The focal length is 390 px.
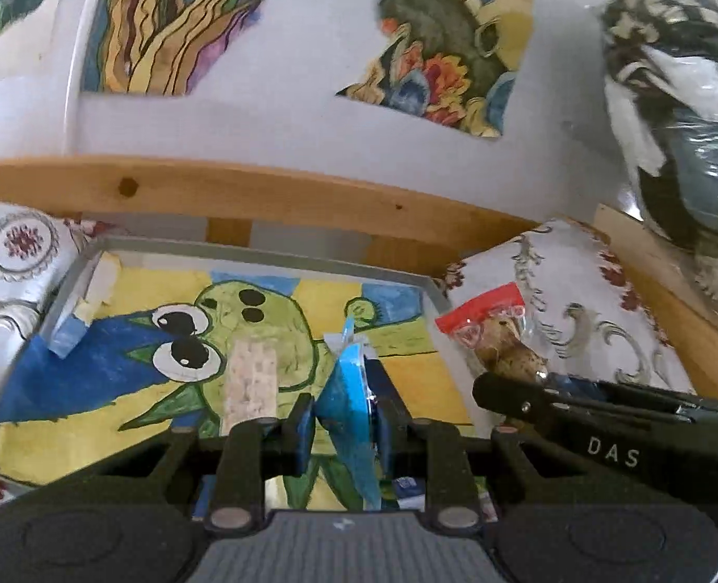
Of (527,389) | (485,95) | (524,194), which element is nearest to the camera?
(527,389)

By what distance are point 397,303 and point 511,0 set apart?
450 mm

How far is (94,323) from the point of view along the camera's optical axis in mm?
265

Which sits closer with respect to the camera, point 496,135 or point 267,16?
point 267,16

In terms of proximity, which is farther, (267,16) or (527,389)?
(267,16)

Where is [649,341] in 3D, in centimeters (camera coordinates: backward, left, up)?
(-29.3, -28.1, -4.4)

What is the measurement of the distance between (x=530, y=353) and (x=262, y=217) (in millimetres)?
286

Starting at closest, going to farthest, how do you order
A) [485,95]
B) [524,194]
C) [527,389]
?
[527,389]
[485,95]
[524,194]

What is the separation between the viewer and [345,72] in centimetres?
39.3

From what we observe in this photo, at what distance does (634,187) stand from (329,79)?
424 millimetres

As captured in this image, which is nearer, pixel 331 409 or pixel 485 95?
pixel 331 409

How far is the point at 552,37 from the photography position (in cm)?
43.3

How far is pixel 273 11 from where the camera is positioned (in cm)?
33.1

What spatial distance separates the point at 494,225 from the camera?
472 millimetres

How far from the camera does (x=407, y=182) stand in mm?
484

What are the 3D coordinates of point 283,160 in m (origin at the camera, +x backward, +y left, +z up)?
(-0.422, 0.085, 0.151)

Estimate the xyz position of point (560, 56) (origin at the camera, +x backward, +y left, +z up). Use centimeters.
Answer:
(-45.1, -30.7, 36.2)

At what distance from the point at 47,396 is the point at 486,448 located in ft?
0.860

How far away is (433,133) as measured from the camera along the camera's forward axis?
1.518ft

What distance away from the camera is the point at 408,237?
0.442 meters

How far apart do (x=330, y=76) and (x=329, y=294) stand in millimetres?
247

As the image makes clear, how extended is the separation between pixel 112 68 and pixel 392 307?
404 millimetres

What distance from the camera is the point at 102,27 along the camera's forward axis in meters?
0.268
